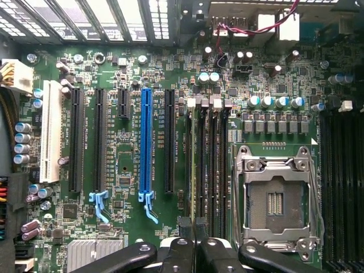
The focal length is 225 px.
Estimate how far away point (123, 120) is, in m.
0.205
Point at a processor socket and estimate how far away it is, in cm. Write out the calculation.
Pixel: (276, 195)
Edge pixels: (234, 202), (318, 204)
Size in pixels = sqrt((318 - 234)^2 + (204 - 202)^2) = 84 px
True size: about 7.8 cm
Distance from the camera = focal length * true size / size in pixels = 225 * 7.8 / 84 = 20.9 cm
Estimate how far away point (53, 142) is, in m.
0.192
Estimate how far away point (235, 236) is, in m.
0.200
